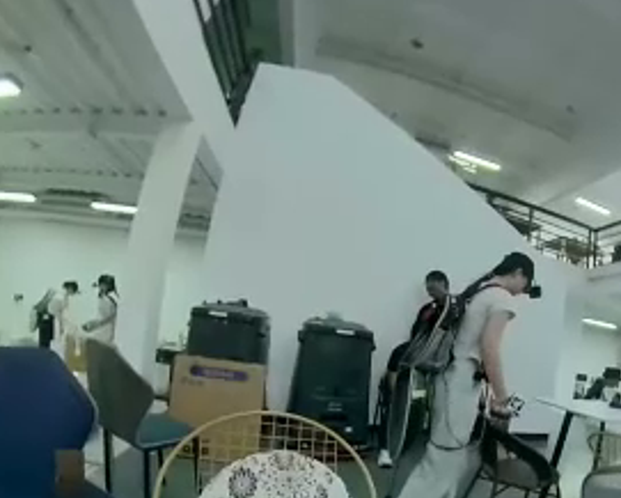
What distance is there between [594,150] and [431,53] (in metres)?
3.303

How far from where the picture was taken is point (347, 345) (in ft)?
8.059

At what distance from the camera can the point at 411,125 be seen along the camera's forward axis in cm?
663.1

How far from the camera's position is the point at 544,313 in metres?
3.165

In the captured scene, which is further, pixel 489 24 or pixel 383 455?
pixel 489 24

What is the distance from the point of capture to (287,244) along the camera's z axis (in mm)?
3241

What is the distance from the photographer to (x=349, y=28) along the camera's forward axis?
206.43 inches

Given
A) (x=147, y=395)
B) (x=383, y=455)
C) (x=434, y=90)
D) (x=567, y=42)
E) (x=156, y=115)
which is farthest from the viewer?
(x=434, y=90)

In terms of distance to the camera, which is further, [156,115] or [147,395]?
[156,115]

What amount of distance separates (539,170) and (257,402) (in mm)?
6438

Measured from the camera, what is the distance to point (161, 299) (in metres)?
2.563

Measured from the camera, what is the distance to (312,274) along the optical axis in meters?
3.156

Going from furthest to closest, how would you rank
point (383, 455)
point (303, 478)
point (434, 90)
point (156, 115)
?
1. point (434, 90)
2. point (156, 115)
3. point (383, 455)
4. point (303, 478)

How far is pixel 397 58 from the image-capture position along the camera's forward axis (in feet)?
17.902

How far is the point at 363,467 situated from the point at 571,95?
20.233ft

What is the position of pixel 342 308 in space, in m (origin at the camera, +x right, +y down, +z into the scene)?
(0.266, 0.515, 3.063)

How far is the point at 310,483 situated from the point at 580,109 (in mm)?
6476

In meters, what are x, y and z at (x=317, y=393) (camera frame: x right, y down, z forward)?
(0.006, 1.012, 2.388)

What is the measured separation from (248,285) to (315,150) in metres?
1.409

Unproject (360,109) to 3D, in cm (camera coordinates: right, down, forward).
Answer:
(44.8, -144.5, 361.6)

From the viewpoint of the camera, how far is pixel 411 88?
5.873 m

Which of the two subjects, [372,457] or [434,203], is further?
[434,203]

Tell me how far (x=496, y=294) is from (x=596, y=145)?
18.952 ft
